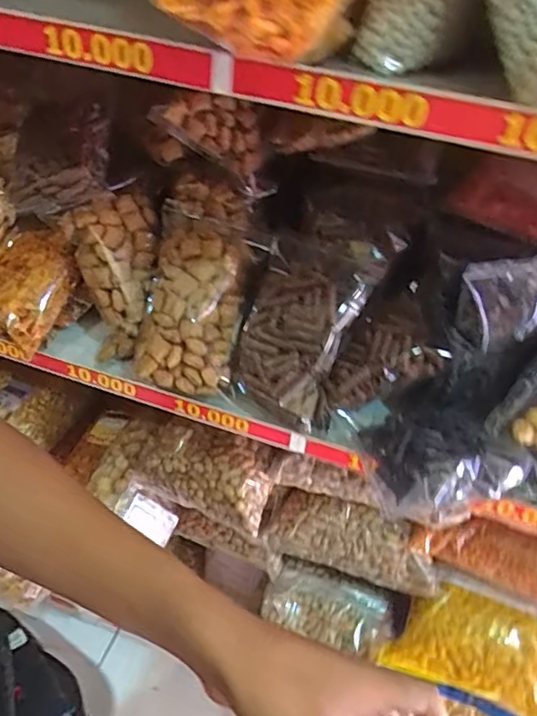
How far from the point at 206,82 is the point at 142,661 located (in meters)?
1.220

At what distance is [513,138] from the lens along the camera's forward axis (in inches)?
14.41

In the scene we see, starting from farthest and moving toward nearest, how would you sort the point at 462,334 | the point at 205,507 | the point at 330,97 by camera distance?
1. the point at 205,507
2. the point at 462,334
3. the point at 330,97

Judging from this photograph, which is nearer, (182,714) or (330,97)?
(330,97)

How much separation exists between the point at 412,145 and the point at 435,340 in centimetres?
20.3

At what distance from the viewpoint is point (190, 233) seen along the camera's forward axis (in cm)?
67.0

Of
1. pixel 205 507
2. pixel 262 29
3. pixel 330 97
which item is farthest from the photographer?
pixel 205 507

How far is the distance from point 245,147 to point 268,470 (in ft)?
1.326

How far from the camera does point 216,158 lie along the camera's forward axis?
0.645 meters

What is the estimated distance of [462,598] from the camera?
2.537ft

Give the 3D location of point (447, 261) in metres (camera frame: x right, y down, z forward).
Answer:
(0.205, -0.111, 0.648)

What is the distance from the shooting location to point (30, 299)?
660 mm

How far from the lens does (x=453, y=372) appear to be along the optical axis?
1.869 ft

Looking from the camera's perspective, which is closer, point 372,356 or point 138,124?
point 372,356

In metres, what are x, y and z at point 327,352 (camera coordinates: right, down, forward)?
(0.063, -0.006, 0.599)

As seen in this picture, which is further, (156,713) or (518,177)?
(156,713)

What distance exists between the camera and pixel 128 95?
66.5 centimetres

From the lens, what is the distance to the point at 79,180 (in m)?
0.632

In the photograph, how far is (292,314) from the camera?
24.48 inches

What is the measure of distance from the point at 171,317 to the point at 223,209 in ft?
0.463

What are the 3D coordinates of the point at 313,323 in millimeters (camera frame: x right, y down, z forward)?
(47, -36, 596)

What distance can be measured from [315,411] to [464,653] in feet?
1.336

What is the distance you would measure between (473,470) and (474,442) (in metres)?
0.043
